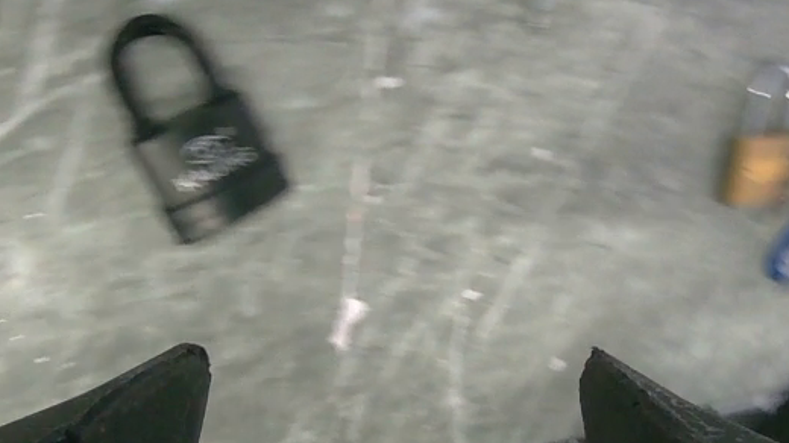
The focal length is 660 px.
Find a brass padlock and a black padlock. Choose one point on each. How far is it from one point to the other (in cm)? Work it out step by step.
Brass padlock: at (768, 141), depth ≈ 47.2 cm
Black padlock: at (210, 163), depth ≈ 27.3 cm
Gap in the image plane ≈ 34.4 cm
Depth gap = 47.2 - 27.3 = 19.9 cm
Straight-line distance = √(gap in the image plane² + depth gap²) = √(34.4² + 19.9²) = 39.7 cm
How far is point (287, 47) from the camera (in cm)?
29.7
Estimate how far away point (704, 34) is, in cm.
42.1
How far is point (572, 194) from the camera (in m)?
0.418
